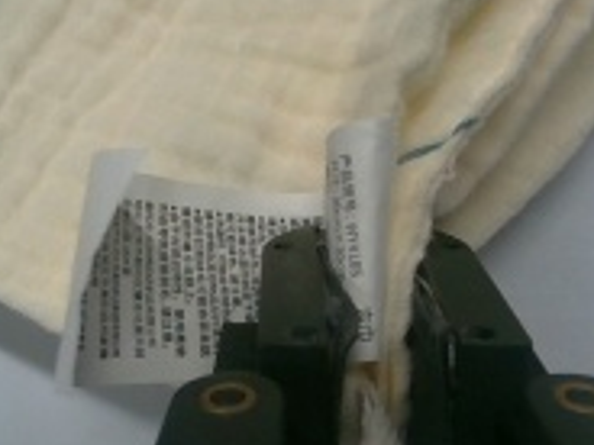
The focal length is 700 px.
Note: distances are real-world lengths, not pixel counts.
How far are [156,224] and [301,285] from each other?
24mm

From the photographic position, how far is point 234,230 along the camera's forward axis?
0.331ft

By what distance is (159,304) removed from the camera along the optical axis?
99mm

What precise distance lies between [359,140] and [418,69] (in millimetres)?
15

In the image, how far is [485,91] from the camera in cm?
9.6

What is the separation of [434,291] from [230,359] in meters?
0.026

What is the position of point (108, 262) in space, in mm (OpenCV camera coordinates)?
(-26, 6, 97)

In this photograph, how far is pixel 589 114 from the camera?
103 mm

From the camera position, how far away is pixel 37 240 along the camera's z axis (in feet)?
0.385

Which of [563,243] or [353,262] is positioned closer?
[353,262]

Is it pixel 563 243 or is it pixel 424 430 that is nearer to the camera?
pixel 424 430

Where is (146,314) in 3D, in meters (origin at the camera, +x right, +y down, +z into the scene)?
(-0.021, 0.013, 0.099)

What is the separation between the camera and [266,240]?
0.102 meters

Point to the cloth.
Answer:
(230, 37)

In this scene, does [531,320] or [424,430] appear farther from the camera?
[531,320]

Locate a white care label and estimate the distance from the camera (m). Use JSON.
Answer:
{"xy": [143, 278], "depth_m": 0.098}

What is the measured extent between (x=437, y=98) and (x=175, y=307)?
0.047 metres

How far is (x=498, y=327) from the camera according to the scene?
0.076m

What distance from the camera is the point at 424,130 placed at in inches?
3.76
